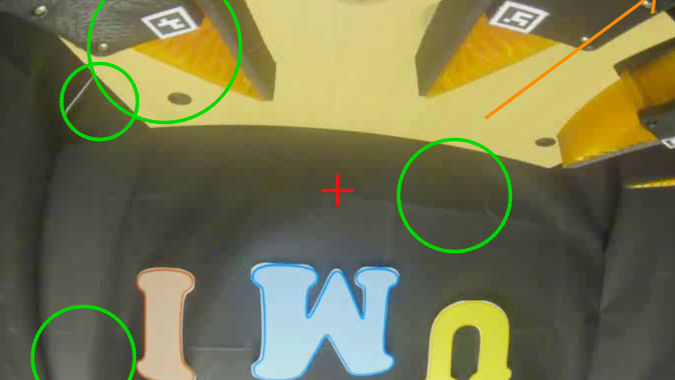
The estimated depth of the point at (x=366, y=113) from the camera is 0.620 m.
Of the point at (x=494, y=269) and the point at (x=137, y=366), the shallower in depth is the point at (x=137, y=366).
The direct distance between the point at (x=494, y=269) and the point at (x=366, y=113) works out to 0.604 m.
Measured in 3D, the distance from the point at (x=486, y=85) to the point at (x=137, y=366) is 0.965 m.
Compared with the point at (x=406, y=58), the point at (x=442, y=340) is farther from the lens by 0.320 m.
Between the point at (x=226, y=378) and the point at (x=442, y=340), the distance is 0.578 m.
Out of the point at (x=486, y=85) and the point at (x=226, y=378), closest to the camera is the point at (x=486, y=85).
